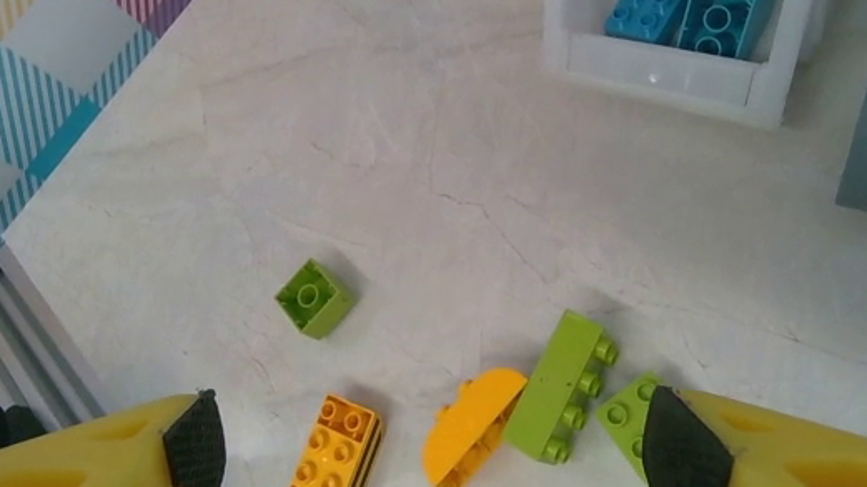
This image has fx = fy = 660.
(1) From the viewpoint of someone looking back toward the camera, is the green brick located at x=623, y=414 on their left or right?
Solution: Left.
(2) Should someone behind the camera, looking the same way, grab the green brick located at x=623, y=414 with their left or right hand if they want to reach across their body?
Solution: Left.
